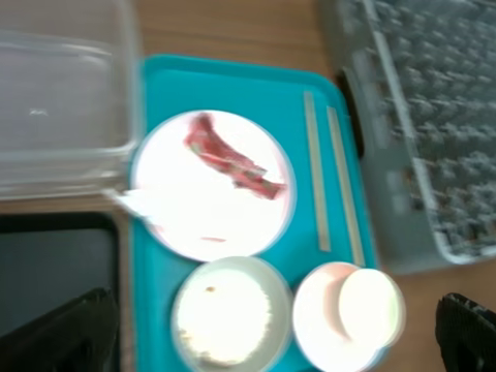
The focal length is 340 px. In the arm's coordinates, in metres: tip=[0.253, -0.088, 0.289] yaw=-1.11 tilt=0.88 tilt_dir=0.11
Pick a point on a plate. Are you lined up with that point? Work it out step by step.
Plate: pixel (213, 169)
Where the gripper would land, going straight down: (167, 308)
Error right in the picture ≈ 0.034 m
Error up in the picture ≈ 0.159 m
Picture right, in the arm's axes = (cos(yaw), sin(yaw)) = (cos(-1.11), sin(-1.11)) = (0.445, -0.896)
Picture up, in the arm's axes = (-sin(yaw), cos(yaw)) = (0.896, 0.445)
Move = error right × picture right + error up × picture up = 0.034 × (0.445, -0.896) + 0.159 × (0.896, 0.445) = (0.158, 0.040) m
Target = tip + move = (0.253, -0.088) + (0.158, 0.040) = (0.411, -0.048) m
Length of the move = √(0.158² + 0.040²) = 0.163 m
Lined up (within 0.02 m)? 0.163 ≥ 0.02, so no
